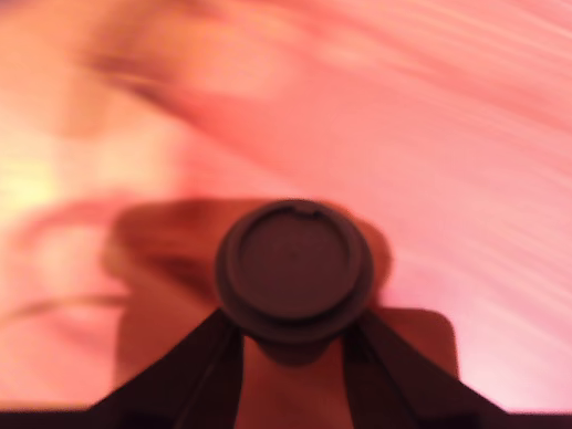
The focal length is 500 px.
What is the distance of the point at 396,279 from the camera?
0.154m

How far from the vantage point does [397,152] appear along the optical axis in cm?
16.6

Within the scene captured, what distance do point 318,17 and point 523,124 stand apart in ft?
0.268

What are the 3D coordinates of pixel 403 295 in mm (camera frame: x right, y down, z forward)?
(35, 24, 152)

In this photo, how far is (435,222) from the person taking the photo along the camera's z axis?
0.516 ft

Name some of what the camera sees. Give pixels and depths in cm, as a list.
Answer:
- dark round coffee capsule [293, 267]: 10.7 cm

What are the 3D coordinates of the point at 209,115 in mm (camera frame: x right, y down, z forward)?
(-27, -36, 180)

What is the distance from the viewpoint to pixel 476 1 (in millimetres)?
178

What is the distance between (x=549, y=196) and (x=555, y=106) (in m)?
0.031

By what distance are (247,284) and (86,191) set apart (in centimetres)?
9.9

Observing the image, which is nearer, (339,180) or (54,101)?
(339,180)

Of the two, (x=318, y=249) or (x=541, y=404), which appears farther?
(x=541, y=404)

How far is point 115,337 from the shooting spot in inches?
6.31

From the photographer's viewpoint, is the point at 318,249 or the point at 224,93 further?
the point at 224,93

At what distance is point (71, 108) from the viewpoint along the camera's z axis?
188 millimetres

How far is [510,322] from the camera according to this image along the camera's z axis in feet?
0.479

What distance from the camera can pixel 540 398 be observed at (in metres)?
0.140
